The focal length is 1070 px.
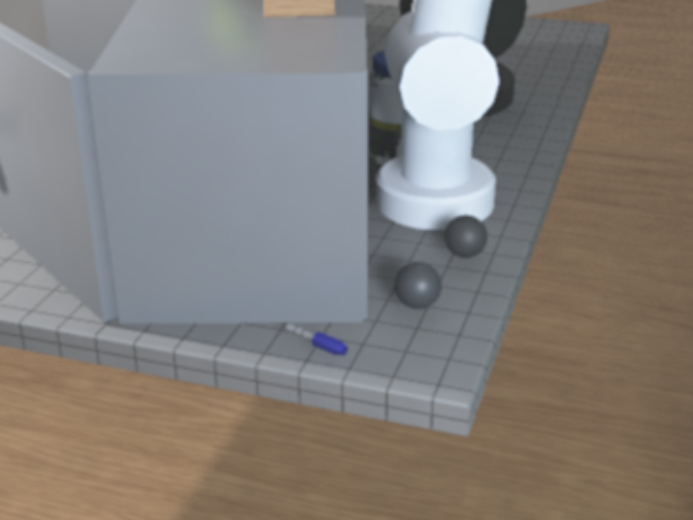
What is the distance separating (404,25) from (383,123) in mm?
142

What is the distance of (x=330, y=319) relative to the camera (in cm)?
88.1

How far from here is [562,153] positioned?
1179mm

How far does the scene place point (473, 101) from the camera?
964 mm

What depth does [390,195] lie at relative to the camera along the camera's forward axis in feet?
3.35

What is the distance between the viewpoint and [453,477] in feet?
6.41

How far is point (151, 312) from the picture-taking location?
0.88 m

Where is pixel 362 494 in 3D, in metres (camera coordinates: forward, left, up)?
(1.916, -0.029, -0.419)

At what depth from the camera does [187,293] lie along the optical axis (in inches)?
34.23

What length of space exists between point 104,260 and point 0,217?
0.21 metres

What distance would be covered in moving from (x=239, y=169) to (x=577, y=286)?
1.84 meters

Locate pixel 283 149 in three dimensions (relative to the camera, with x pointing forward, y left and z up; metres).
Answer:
(0.806, 0.048, 0.083)

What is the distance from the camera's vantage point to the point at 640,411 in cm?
211.6

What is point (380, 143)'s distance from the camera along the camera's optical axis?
1129mm

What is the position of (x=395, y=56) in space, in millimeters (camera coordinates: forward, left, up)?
(982, -46, 188)
